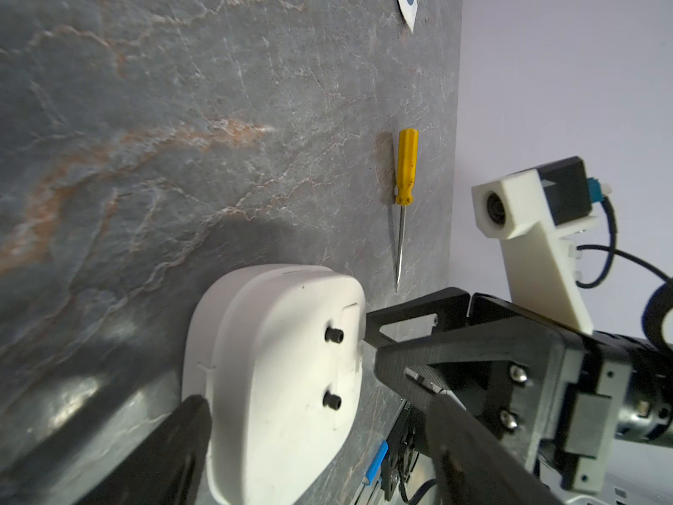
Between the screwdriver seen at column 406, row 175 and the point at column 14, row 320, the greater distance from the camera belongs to the screwdriver seen at column 406, row 175.
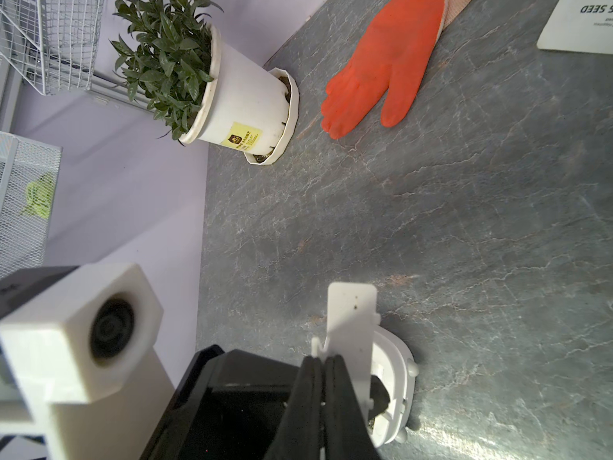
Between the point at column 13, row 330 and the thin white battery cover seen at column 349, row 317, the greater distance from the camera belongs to the thin white battery cover seen at column 349, row 317.
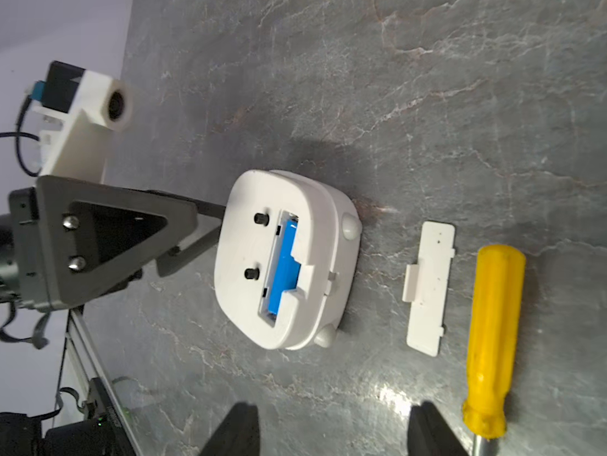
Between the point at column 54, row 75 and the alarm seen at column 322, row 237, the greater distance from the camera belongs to the point at column 54, row 75.
